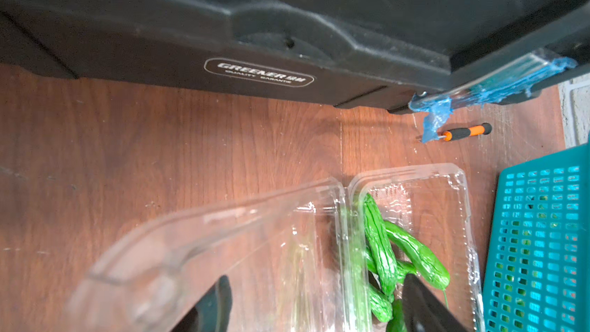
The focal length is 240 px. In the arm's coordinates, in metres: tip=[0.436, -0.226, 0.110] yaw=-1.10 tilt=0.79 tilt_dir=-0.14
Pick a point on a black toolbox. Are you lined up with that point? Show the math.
Black toolbox: at (348, 20)
Going straight down, the gripper lands at: (259, 236)
Offset right in the picture ≈ -0.004 m
Offset up in the picture ≈ 0.089 m
Picture right, in the arm's axes = (cos(yaw), sin(yaw)) = (cos(-1.10), sin(-1.10)) = (0.454, -0.891)
Picture up, in the arm's axes = (-sin(yaw), cos(yaw)) = (0.891, 0.454)
Move = offset right × picture right + offset up × picture up = -0.004 × (0.454, -0.891) + 0.089 × (0.891, 0.454) = (0.077, 0.044) m
Target = tip + move = (0.436, -0.226) + (0.077, 0.044) = (0.513, -0.182) m
Length of the move = √(0.077² + 0.044²) = 0.089 m
Lined up (within 0.02 m)? 0.089 ≥ 0.02, so no
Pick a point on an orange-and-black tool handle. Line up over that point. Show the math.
Orange-and-black tool handle: at (456, 134)
Going straight down, the gripper lands at: (259, 236)
Offset right in the picture ≈ 0.239 m
Offset up in the picture ≈ 0.092 m
Picture right, in the arm's axes = (cos(yaw), sin(yaw)) = (cos(-1.10), sin(-1.10)) = (0.454, -0.891)
Picture up, in the arm's axes = (-sin(yaw), cos(yaw)) = (0.891, 0.454)
Move = offset right × picture right + offset up × picture up = 0.239 × (0.454, -0.891) + 0.092 × (0.891, 0.454) = (0.190, -0.171) m
Target = tip + move = (0.436, -0.226) + (0.190, -0.171) = (0.626, -0.397) m
Length of the move = √(0.190² + (-0.171)²) = 0.256 m
Lined up before moving (within 0.02 m)? 0.256 ≥ 0.02, so no
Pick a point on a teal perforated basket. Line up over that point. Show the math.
Teal perforated basket: at (570, 293)
Going straight down, the gripper lands at: (259, 236)
Offset right in the picture ≈ 0.271 m
Offset up in the picture ≈ -0.061 m
Picture right, in the arm's axes = (cos(yaw), sin(yaw)) = (cos(-1.10), sin(-1.10)) = (0.454, -0.891)
Picture up, in the arm's axes = (-sin(yaw), cos(yaw)) = (0.891, 0.454)
Move = offset right × picture right + offset up × picture up = 0.271 × (0.454, -0.891) + (-0.061) × (0.891, 0.454) = (0.069, -0.269) m
Target = tip + move = (0.436, -0.226) + (0.069, -0.269) = (0.505, -0.495) m
Length of the move = √(0.069² + (-0.269)²) = 0.278 m
Lined up before moving (within 0.02 m)? 0.278 ≥ 0.02, so no
